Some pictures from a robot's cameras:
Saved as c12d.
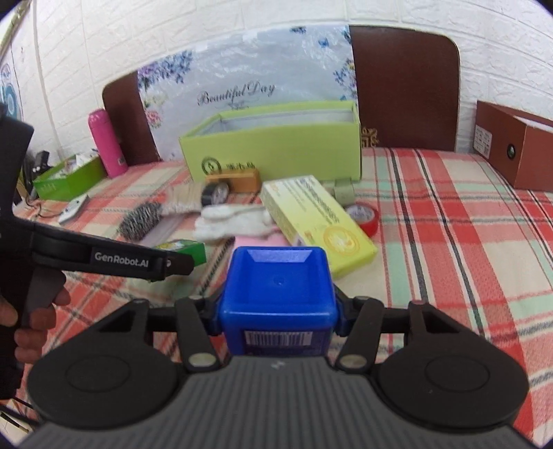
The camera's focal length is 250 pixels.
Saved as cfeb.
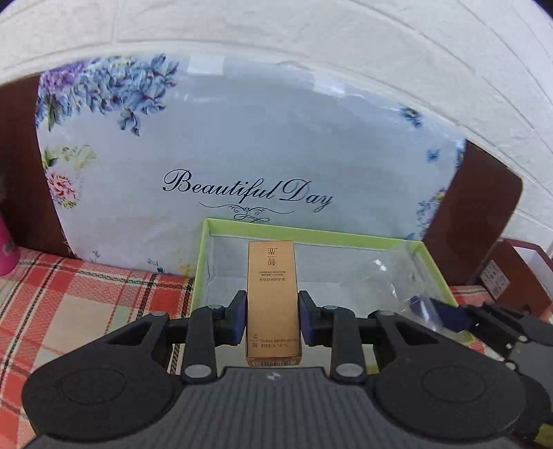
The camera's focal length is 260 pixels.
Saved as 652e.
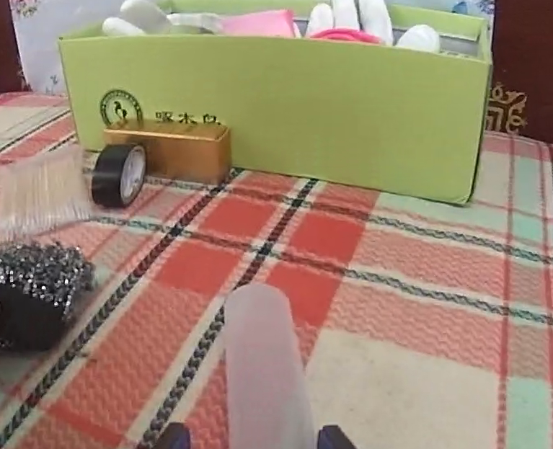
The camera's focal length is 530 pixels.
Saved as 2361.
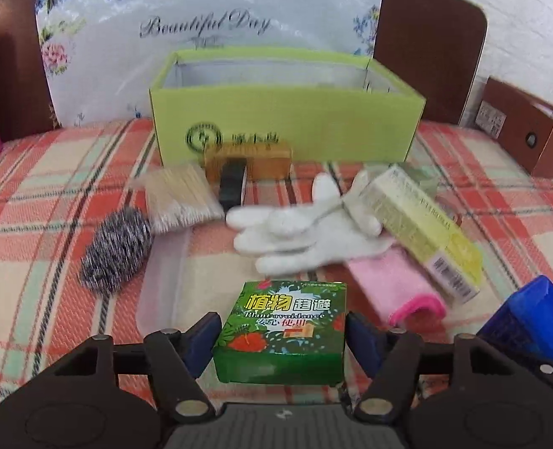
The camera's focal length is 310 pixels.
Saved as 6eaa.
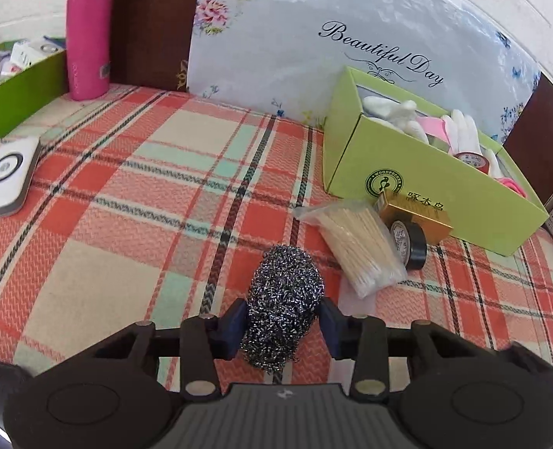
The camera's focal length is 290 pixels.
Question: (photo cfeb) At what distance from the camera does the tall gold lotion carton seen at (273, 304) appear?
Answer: approximately 13.6 centimetres

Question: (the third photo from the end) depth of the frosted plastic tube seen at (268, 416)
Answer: approximately 14.8 centimetres

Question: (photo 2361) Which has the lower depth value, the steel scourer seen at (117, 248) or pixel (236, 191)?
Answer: the steel scourer seen at (117, 248)

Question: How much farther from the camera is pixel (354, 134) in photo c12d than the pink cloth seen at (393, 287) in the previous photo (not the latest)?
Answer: 11.9 centimetres

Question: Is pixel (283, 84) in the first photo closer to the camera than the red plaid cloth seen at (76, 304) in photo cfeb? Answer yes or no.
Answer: no

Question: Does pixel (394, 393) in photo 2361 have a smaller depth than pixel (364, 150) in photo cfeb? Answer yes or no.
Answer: yes

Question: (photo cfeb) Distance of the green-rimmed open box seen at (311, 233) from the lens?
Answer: approximately 27.9 centimetres

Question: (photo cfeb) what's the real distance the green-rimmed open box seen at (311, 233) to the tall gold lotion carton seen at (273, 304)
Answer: approximately 15.4 centimetres

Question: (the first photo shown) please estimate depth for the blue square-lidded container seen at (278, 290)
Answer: approximately 11.1 centimetres

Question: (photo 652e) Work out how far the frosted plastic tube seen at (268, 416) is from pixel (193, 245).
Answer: approximately 13.5 centimetres

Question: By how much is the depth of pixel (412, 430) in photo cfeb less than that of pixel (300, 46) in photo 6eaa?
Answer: 26.7 centimetres

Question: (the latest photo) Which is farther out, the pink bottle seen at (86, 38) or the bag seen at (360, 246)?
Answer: the pink bottle

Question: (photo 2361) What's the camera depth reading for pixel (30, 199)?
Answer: approximately 26.1 centimetres

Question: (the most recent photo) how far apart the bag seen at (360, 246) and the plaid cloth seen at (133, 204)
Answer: approximately 17.4 centimetres

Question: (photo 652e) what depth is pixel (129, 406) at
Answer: approximately 18.2 centimetres

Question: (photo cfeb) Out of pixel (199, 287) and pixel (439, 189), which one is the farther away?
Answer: pixel (439, 189)

